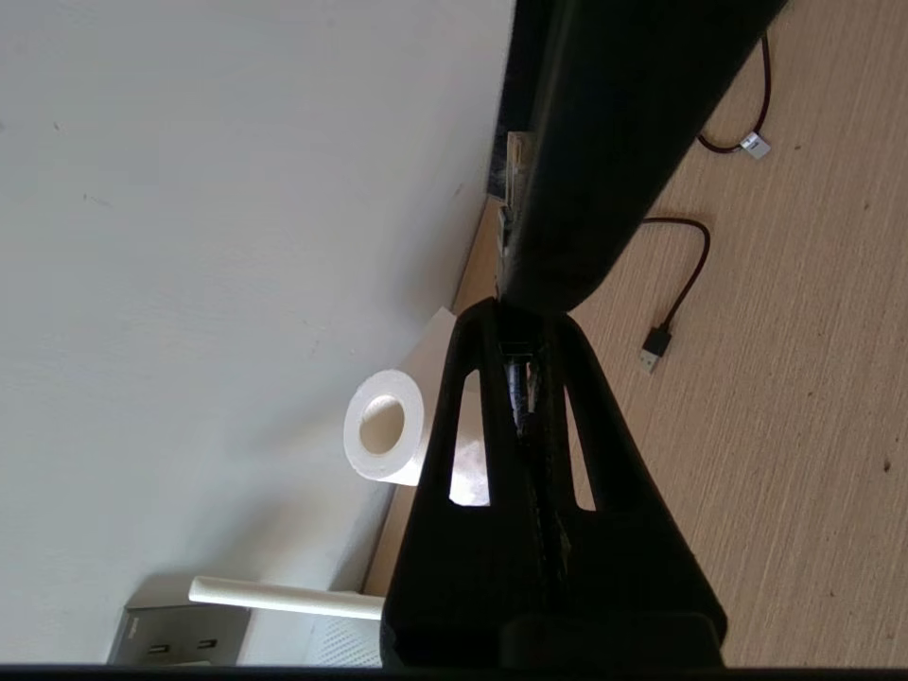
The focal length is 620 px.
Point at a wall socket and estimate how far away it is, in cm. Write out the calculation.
Location: (178, 635)
Edges: (116, 635), (244, 635)
Size in the image = 244 - 116 = 128 px
True size: about 8.8 cm
Depth = focal length * true size / size in the image = 620 * 8.8 / 128 = 42.6 cm
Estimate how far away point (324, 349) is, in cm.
46.8
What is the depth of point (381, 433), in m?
0.45
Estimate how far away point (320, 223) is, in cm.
45.3
